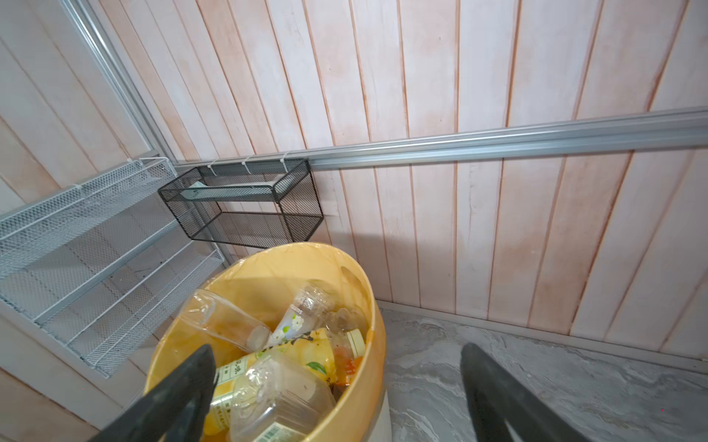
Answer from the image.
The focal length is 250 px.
Check whether the distance from the camera to the spot at pixel (570, 153) exceeds 20 inches.
no
How long would a straight line from the spot at pixel (221, 335) to the spot at pixel (570, 153) be in inches? Reply in plain English.
Somewhere around 21.6 inches.
Now find how far the spot at pixel (478, 16) is from the spot at pixel (498, 293). Answer in inches. Reply in plain English.
Approximately 18.1 inches.
Kindly provide the distance between the spot at pixel (485, 88) and the spot at pixel (77, 135). Answer in inches. Reply in plain English.
My estimate is 30.9 inches.
At what distance from the camera does the spot at pixel (77, 135) appear in inches? Reply in plain English.
About 20.8 inches from the camera.
I'd like to know which is nearer the camera: the spot at pixel (158, 100) or the spot at pixel (221, 335). Reply in plain English.
Looks like the spot at pixel (221, 335).
